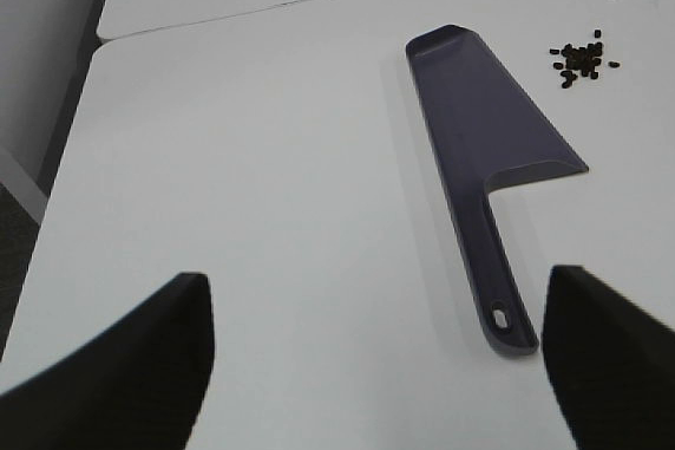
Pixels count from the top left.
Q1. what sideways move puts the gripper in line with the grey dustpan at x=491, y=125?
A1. right by 10.2cm

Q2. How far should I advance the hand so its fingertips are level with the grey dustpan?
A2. ~35.9cm

